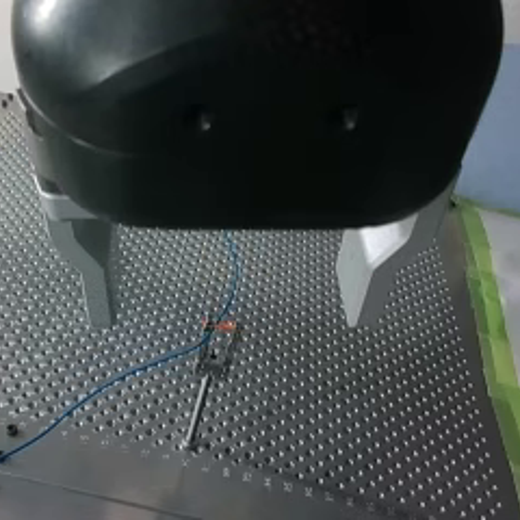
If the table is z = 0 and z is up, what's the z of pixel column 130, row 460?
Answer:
Roughly 0.0 cm
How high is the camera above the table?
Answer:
Roughly 52.8 cm
